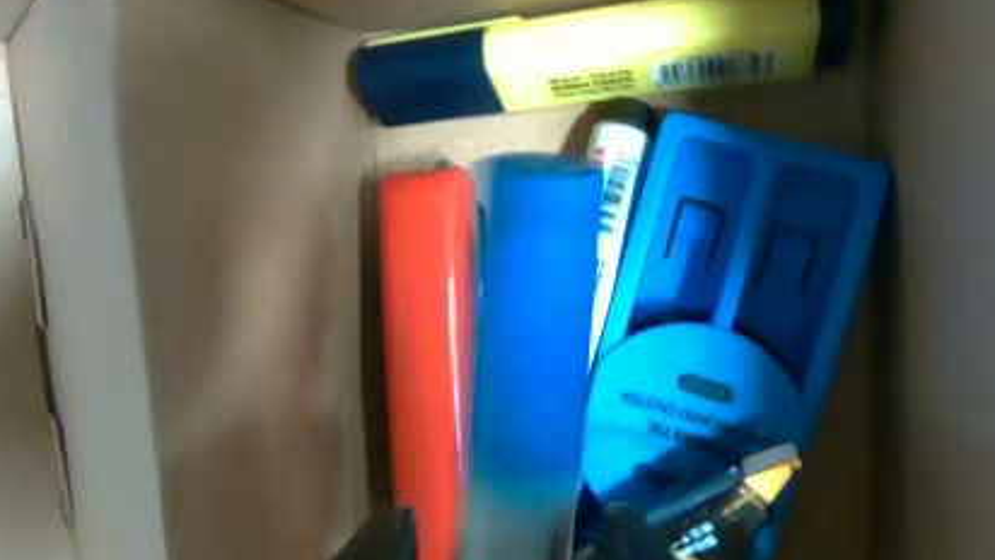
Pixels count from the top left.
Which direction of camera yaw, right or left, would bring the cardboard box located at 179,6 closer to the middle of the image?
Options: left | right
left

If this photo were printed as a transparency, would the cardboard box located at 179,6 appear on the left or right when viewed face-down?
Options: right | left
right

